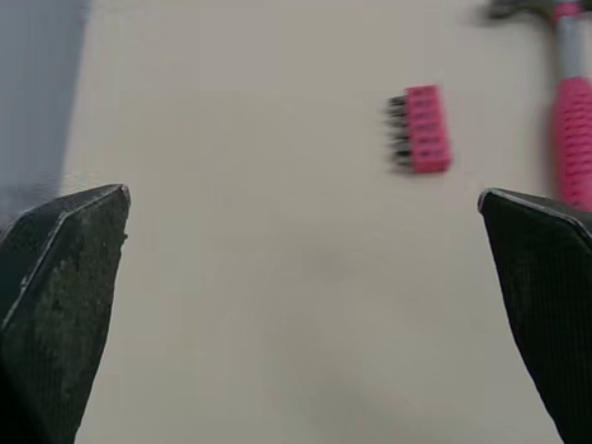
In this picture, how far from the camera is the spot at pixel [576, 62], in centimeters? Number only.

26.4

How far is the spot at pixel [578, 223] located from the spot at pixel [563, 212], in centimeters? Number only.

0.5

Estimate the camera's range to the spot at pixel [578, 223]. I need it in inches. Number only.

2.9

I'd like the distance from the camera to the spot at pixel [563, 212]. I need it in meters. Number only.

0.077

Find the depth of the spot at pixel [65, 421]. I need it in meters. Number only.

0.067

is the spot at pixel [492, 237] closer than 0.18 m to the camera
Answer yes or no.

Yes.

